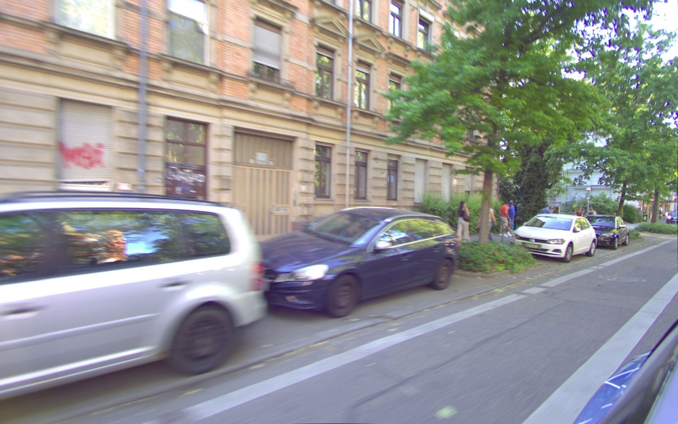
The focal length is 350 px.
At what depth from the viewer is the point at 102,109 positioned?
28.6 ft

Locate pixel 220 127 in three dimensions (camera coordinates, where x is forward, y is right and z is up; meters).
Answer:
(10.40, -3.38, 2.29)

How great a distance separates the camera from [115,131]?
8.71 metres

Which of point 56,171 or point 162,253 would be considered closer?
point 162,253

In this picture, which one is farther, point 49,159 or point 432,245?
point 49,159

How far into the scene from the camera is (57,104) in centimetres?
800

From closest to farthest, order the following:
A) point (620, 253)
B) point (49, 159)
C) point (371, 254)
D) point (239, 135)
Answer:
point (371, 254)
point (49, 159)
point (239, 135)
point (620, 253)

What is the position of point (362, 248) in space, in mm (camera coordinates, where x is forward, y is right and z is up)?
(5376, 428, -596)

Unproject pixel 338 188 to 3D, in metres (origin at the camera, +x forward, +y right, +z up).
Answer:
(13.47, 0.16, 0.71)

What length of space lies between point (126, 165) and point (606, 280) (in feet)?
38.4

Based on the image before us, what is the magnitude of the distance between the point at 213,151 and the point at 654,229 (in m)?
32.5

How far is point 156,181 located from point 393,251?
6.85 meters

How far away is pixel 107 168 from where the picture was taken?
883cm

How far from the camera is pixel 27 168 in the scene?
7.65m

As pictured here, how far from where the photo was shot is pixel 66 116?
8288 mm

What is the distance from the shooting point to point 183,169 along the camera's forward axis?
10082mm

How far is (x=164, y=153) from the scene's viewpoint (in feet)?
31.4

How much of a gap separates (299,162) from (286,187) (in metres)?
0.96

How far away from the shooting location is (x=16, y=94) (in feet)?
24.6

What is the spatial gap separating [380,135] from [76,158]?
10503mm

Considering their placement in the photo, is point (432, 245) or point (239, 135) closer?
point (432, 245)

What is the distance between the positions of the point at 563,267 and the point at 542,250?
1.59m

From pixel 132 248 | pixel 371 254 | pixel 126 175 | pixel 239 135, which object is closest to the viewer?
pixel 132 248
